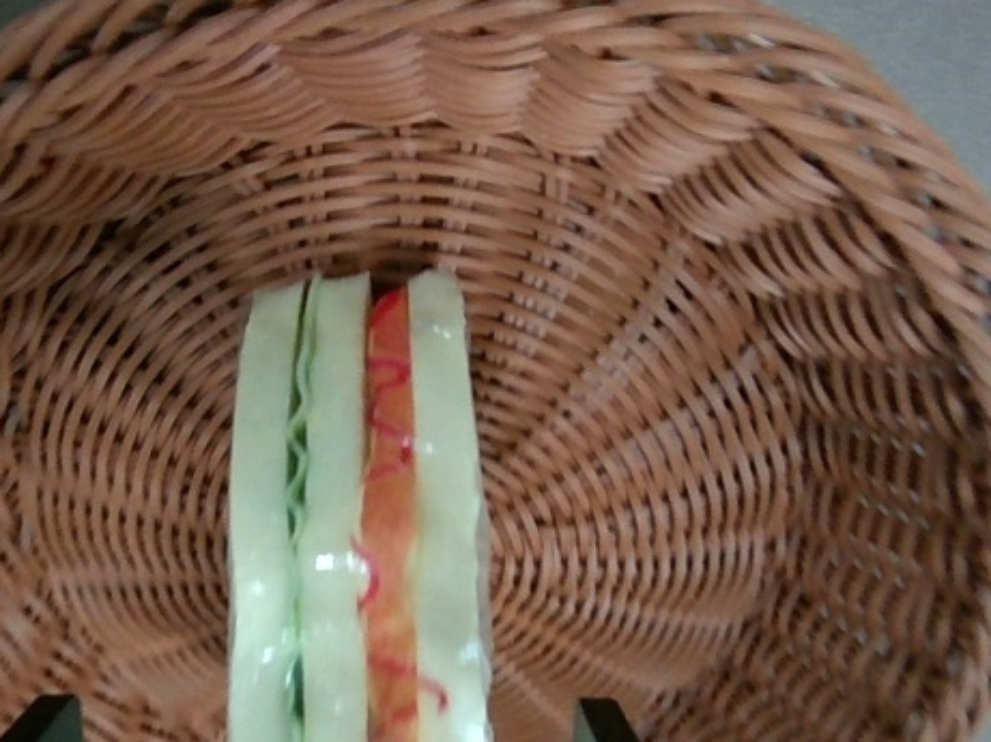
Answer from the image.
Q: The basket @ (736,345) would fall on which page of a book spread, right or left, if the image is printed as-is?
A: right
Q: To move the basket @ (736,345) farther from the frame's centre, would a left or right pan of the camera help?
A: left
